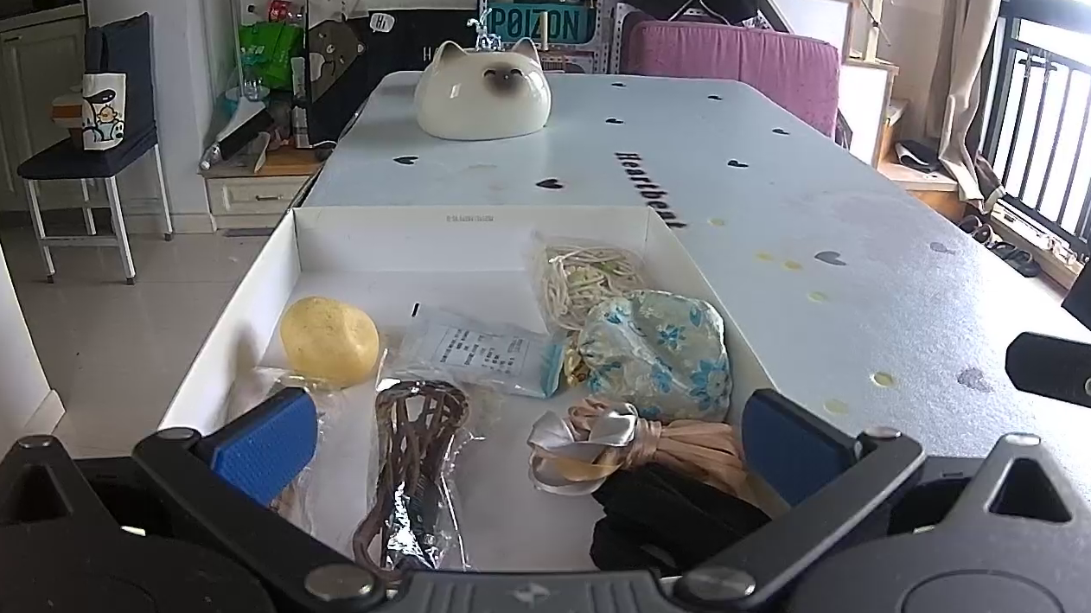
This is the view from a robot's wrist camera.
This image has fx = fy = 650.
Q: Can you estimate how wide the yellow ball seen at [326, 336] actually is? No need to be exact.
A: ~0.06 m.
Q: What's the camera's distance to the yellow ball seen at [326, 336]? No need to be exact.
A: ~0.33 m.
